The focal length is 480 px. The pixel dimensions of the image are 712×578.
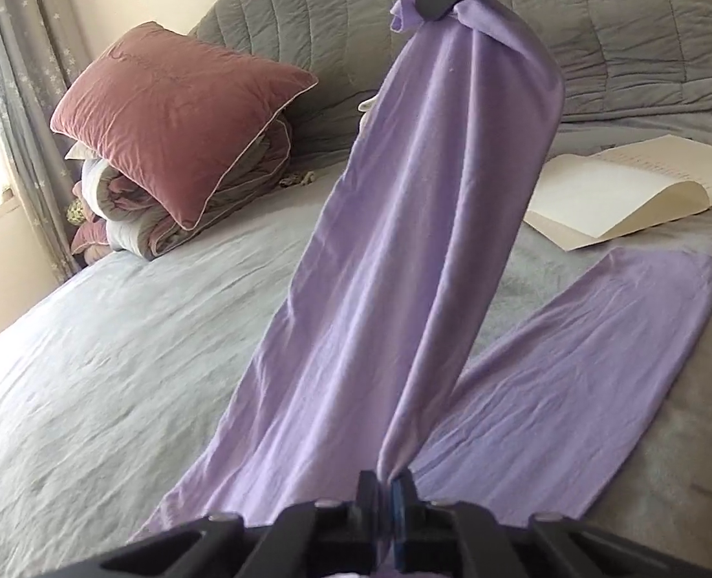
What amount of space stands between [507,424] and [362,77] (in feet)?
3.196

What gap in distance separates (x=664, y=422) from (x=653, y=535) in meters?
0.062

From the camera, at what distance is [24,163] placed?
196.2 centimetres

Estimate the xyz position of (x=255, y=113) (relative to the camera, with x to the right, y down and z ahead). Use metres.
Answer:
(-0.205, -0.363, 0.933)

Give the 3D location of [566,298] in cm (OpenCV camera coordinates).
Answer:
(14.0, 0.3, 30.2)

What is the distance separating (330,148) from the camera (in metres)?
1.192

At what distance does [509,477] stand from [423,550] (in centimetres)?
11.6

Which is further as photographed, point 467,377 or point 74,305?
point 74,305

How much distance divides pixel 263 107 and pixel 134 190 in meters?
0.372

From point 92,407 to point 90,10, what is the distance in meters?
2.612

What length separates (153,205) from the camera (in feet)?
3.490

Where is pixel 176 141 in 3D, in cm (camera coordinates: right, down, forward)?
(-36.2, -30.9, 90.5)

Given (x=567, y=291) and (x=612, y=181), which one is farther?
(x=612, y=181)

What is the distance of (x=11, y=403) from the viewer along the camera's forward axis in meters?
0.562

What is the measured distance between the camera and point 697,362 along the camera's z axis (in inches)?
8.20

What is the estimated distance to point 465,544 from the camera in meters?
0.078

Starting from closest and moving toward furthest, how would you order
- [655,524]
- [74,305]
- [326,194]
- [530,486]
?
[655,524] < [530,486] < [326,194] < [74,305]

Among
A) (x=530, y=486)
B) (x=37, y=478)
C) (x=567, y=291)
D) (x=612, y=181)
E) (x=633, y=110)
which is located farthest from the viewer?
(x=633, y=110)

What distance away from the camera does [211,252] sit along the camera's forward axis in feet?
2.674

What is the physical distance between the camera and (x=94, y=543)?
0.244m

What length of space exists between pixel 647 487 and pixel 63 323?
1042 mm

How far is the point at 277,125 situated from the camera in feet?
3.851

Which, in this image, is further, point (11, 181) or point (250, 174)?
point (11, 181)
